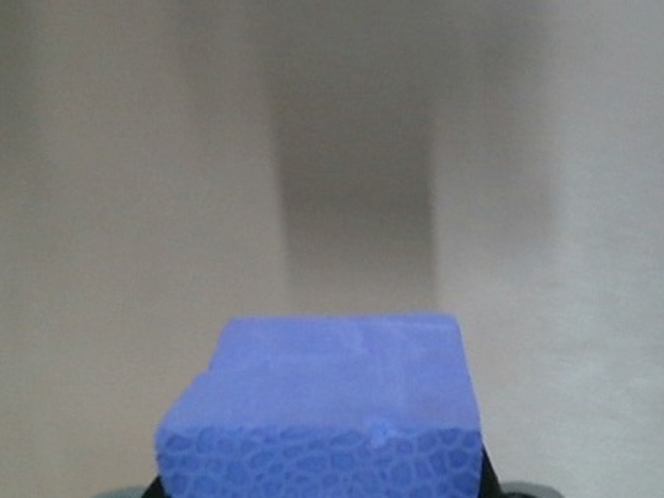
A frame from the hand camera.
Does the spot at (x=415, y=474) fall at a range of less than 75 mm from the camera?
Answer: Nope.
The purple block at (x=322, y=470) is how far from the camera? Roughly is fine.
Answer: About 117 mm.
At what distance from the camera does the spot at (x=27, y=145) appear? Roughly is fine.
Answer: About 307 mm.
